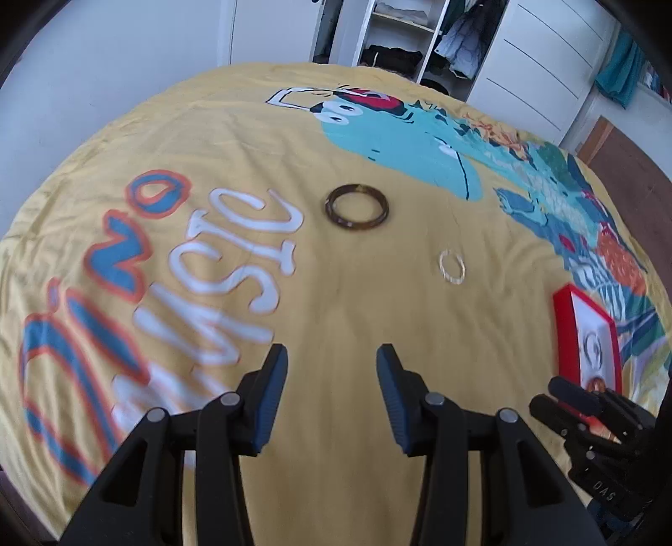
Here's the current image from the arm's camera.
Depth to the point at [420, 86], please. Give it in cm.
77.9
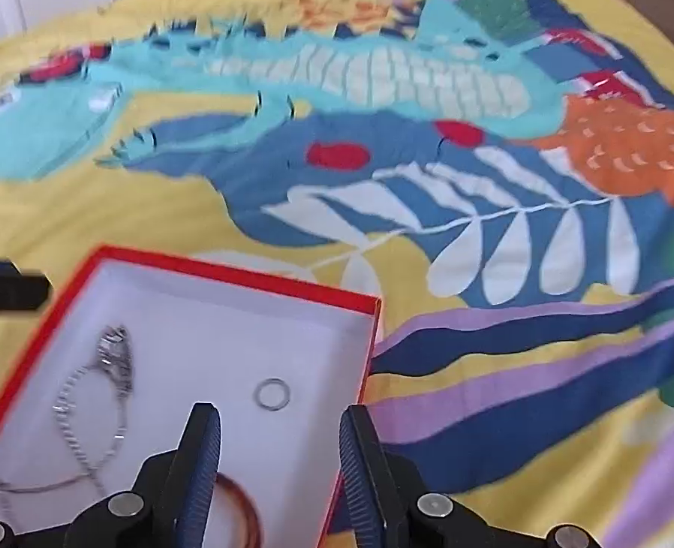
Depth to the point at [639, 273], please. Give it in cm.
32.7
